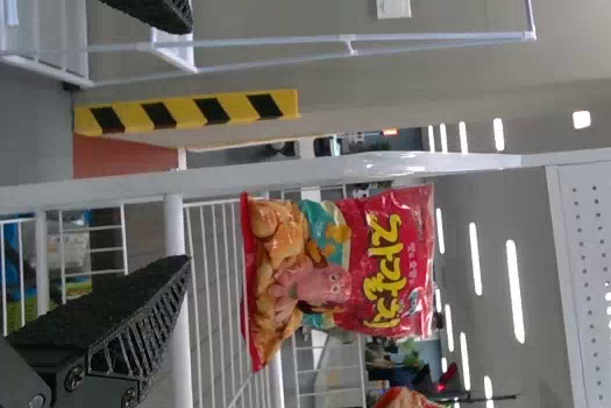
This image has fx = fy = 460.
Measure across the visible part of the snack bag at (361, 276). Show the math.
Real span ~ 20.2 cm
Opposite edges: (248, 282), (431, 273)
Apparent span = sqrt((431 - 248)**2 + (282 - 273)**2) = 183 px
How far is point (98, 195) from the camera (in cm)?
29.0
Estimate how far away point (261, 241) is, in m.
0.441
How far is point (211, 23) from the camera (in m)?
1.608
